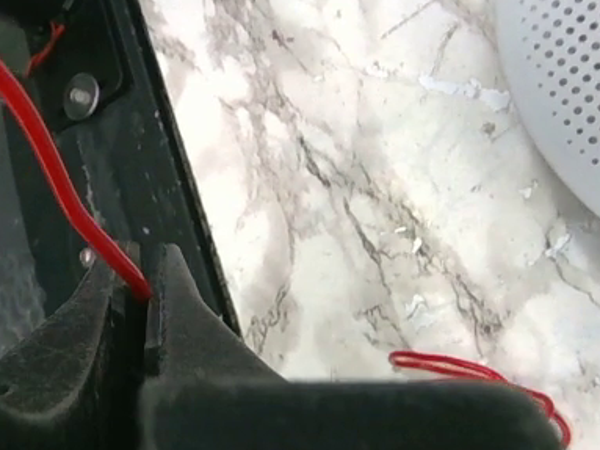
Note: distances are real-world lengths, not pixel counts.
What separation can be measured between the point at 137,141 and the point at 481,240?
7.82 inches

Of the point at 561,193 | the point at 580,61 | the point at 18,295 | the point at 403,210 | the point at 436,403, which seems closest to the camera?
the point at 436,403

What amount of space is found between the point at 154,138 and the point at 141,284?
0.285 m

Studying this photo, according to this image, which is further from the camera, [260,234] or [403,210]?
[260,234]

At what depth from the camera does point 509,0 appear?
0.237 metres

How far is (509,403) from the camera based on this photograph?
0.121 ft

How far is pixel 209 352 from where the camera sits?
0.282ft

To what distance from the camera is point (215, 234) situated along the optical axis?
36.2cm

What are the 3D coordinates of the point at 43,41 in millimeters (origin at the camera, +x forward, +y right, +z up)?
(425, -171, 122)

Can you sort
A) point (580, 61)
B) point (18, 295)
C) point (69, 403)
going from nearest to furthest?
point (69, 403) < point (580, 61) < point (18, 295)

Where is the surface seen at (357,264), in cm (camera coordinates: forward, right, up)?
(32.6, 2.5, -1.8)

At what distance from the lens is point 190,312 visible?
101 millimetres

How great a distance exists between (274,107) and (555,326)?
0.161 m

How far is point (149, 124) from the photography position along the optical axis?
0.387 m

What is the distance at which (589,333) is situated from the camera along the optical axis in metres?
0.282

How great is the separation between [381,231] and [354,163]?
34mm

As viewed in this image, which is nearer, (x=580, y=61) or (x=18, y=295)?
(x=580, y=61)

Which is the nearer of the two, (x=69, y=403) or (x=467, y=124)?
(x=69, y=403)

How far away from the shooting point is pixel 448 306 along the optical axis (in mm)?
306

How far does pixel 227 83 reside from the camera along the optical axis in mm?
366

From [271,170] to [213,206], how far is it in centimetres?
3.9

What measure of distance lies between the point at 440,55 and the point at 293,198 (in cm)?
9.5

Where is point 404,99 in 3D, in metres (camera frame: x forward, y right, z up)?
(0.321, 0.047, 0.058)
